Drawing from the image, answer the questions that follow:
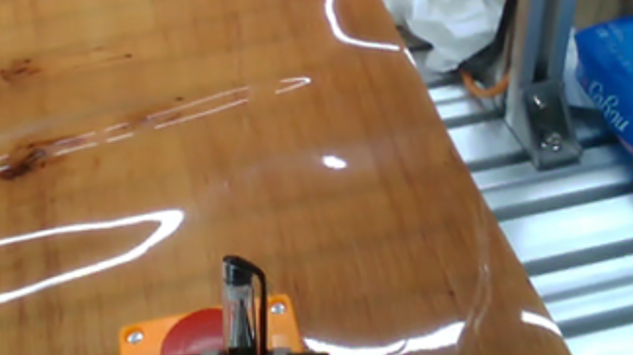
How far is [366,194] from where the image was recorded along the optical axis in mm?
526

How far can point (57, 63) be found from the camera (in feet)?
2.07

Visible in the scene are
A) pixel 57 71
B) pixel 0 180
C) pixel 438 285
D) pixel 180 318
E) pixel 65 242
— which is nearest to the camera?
pixel 180 318

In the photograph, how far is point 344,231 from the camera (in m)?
0.51

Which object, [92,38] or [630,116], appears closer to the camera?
[630,116]

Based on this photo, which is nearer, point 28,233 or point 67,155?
point 28,233

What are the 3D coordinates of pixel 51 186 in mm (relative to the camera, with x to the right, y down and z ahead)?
(-165, 6, 543)

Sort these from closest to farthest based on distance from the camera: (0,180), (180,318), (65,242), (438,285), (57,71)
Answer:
(180,318) < (438,285) < (65,242) < (0,180) < (57,71)

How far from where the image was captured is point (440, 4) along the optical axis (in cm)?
59.3

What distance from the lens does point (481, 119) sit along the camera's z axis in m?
0.57

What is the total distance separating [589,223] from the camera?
506mm

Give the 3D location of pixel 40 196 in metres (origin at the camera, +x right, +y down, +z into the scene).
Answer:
(-0.171, 0.012, 0.538)

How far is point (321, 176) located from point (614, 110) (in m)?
0.18

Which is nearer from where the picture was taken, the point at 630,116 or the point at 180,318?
the point at 180,318

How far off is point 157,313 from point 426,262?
0.15 metres

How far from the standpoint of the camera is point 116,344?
1.513 feet

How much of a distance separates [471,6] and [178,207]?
23.7 cm

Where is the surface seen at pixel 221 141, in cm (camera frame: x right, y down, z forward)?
(-6.1, -2.3, 56.3)

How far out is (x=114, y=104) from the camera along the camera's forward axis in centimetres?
59.5

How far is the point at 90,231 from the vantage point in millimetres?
516

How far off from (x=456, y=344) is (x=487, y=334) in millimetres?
17

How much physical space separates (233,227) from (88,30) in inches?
9.34

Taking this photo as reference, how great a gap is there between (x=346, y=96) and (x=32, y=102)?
0.717ft
